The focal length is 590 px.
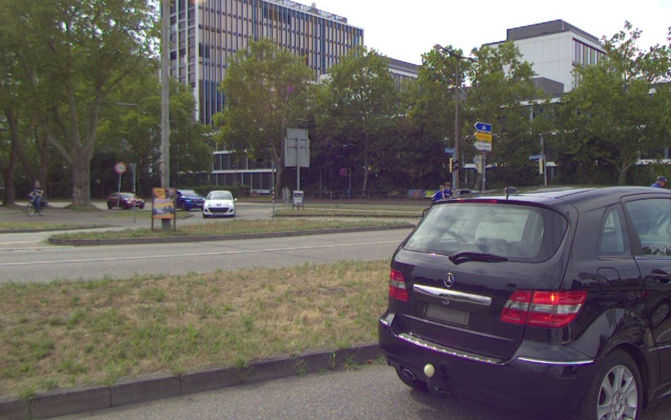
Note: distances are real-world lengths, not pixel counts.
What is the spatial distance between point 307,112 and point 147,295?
5815 cm

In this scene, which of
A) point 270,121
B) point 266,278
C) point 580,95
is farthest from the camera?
point 270,121

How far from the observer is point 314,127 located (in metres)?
61.7

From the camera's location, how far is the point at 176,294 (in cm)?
661

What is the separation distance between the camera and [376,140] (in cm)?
5563

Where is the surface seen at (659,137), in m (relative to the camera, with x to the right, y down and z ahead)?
(22.71, -4.82, 39.64)

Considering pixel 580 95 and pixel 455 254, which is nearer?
pixel 455 254

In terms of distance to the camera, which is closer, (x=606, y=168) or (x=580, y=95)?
(x=580, y=95)

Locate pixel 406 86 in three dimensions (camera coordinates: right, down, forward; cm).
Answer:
(628, -1042, 5091)

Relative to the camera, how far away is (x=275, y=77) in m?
68.4

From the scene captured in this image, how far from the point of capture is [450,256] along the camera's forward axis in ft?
12.0

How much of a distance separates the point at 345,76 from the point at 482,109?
558 inches

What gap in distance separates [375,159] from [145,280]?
162 feet

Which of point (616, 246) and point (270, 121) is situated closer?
point (616, 246)

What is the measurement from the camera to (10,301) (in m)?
6.04

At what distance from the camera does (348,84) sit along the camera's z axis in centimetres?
5544

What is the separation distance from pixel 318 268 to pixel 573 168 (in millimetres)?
42406

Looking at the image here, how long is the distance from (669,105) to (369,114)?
82.0 feet

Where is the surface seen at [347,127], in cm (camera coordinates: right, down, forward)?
(135, -833, 6131)

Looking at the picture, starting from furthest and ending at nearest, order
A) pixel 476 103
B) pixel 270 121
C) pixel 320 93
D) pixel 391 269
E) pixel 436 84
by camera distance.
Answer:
pixel 270 121, pixel 320 93, pixel 436 84, pixel 476 103, pixel 391 269

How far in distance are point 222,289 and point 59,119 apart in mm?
44621

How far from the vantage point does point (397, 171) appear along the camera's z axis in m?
54.8

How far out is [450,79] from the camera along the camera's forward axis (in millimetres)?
50909
